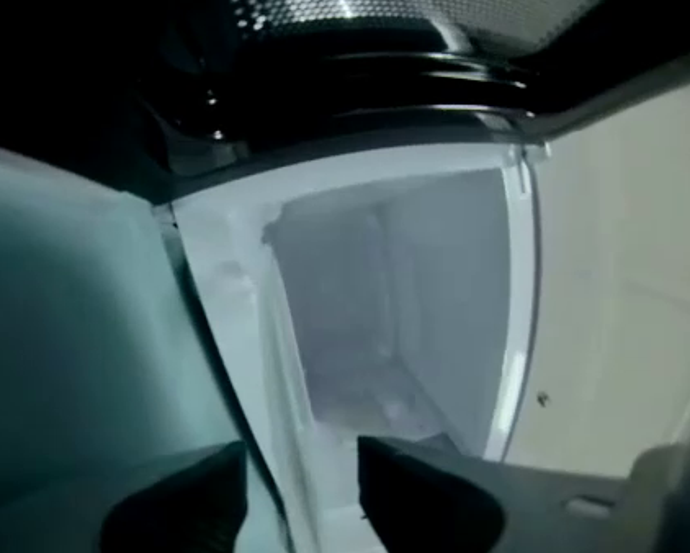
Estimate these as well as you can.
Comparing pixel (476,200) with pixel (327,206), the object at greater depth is pixel (327,206).
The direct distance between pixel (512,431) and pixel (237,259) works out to 27.8 centimeters.
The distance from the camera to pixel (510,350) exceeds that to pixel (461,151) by 4.1 centimeters.
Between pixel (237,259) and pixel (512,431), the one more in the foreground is pixel (237,259).
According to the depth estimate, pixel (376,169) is 13.2 centimeters from the camera.
